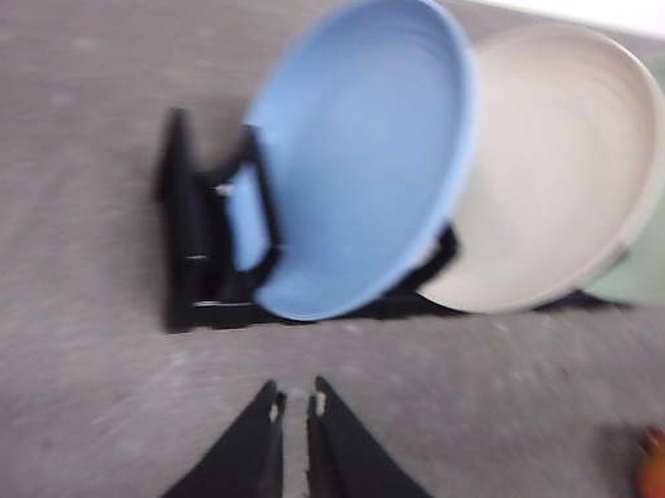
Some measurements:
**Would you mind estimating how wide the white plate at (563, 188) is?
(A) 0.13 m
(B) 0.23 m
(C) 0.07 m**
A

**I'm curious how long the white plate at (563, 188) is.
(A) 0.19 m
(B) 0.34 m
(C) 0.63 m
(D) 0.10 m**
A

